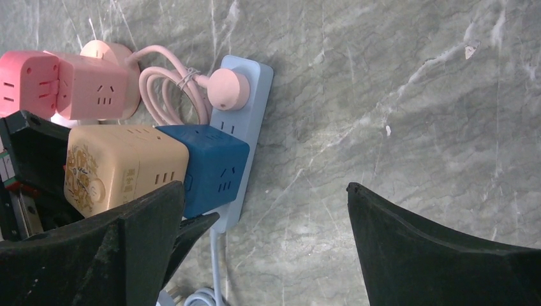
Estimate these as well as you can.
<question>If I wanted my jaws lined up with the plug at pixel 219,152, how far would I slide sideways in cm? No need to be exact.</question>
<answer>left: 4</answer>
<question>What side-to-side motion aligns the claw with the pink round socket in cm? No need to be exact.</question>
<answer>left: 3</answer>
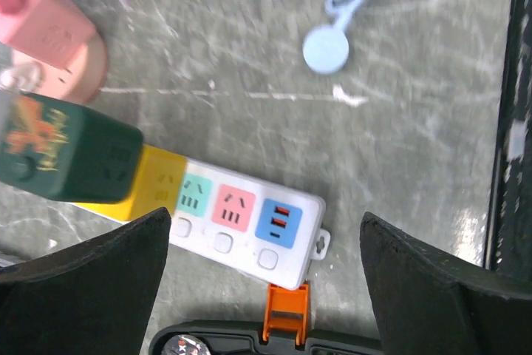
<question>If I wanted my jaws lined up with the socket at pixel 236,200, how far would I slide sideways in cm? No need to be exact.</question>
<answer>left: 3</answer>
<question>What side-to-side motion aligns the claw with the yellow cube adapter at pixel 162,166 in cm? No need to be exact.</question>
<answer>left: 9</answer>
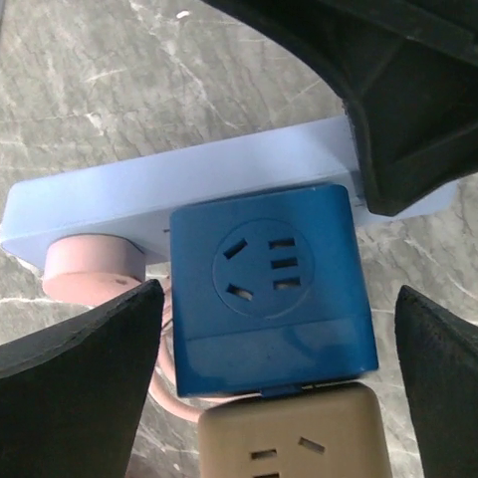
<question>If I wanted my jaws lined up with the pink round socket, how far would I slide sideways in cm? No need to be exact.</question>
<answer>left: 7</answer>
